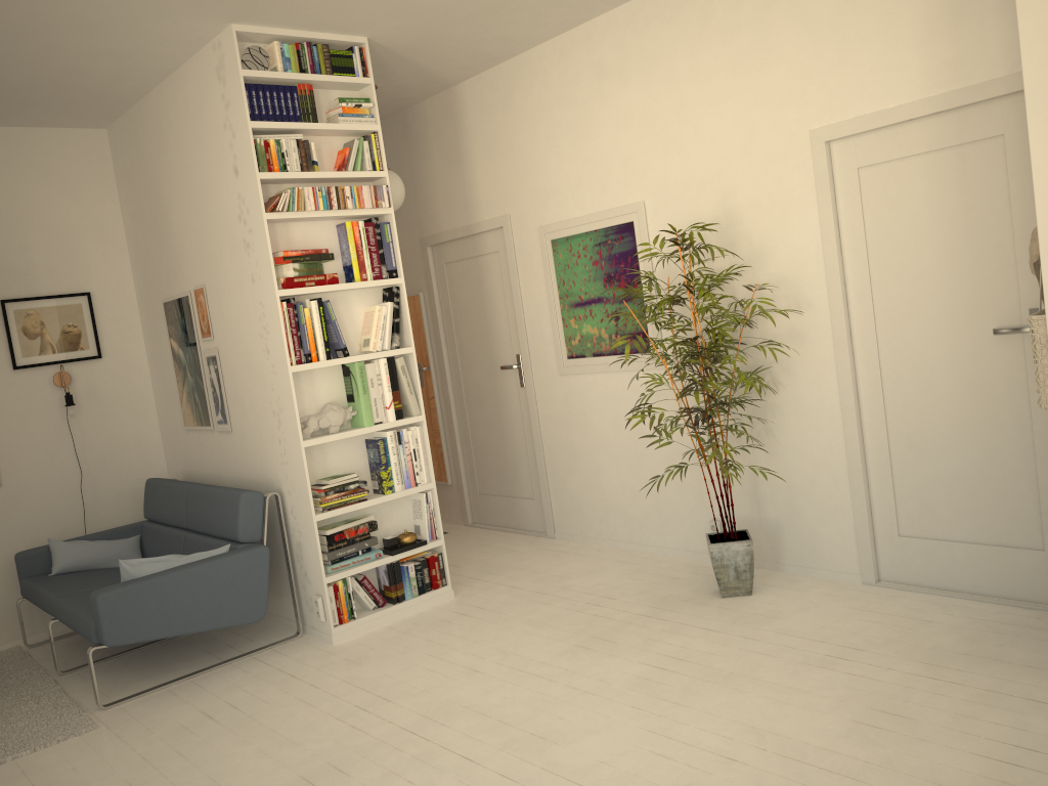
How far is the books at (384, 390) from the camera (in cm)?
465.2
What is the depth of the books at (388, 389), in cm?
467.9
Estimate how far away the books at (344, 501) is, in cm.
446.8
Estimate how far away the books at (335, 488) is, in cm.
445.4
